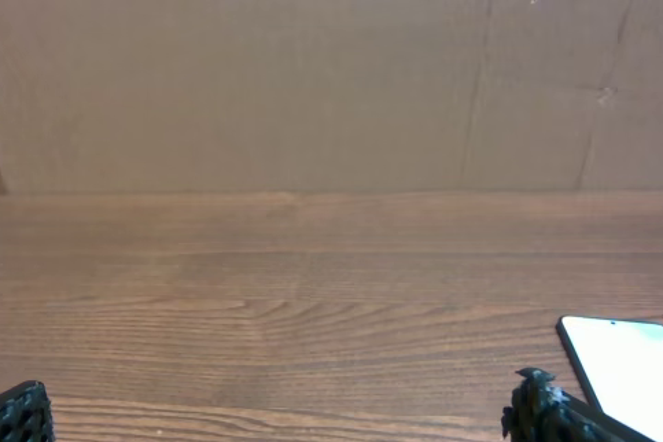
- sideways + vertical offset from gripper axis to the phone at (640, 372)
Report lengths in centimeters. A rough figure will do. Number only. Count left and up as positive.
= [-25, -13]
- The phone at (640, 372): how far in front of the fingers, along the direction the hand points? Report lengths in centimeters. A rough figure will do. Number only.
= 16
